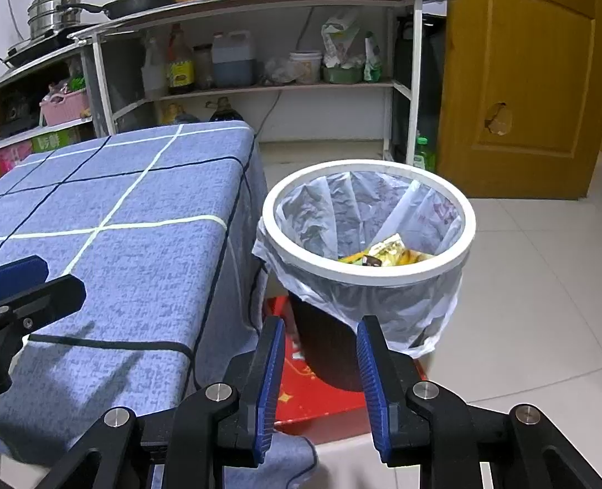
Query: How far into the scene is the surface at 525,311, counting from the camera in cm? A rough figure will do.
Result: The image puts the surface at 525,311 at a depth of 72 cm.
Query: How far into the scene is the surface at 120,267, counting from the camera in cm? A rough figure will do.
Result: The image puts the surface at 120,267 at a depth of 27 cm.
Query: How far into the scene is the surface at 104,467, counting from the camera in cm? A rough figure will do.
Result: The image puts the surface at 104,467 at a depth of 5 cm.
Query: How far into the scene is the surface at 275,358, counting from the camera in cm? A rough figure will do.
Result: The image puts the surface at 275,358 at a depth of 10 cm.
Query: How far into the scene is the surface at 417,232, counting from the camera in cm? A rough figure will do.
Result: The image puts the surface at 417,232 at a depth of 45 cm.
Query: How far into the scene is the surface at 349,466, counting from the camera in cm? A rough figure will do.
Result: The image puts the surface at 349,466 at a depth of 48 cm.
